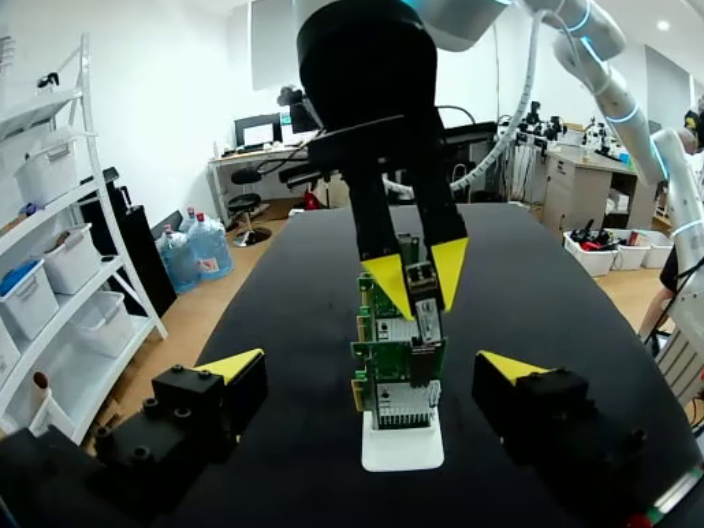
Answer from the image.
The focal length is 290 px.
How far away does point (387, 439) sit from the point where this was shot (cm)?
25.3
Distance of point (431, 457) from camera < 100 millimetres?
no
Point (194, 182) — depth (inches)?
93.5
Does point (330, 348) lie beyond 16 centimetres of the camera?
yes
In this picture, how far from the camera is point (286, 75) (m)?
2.596
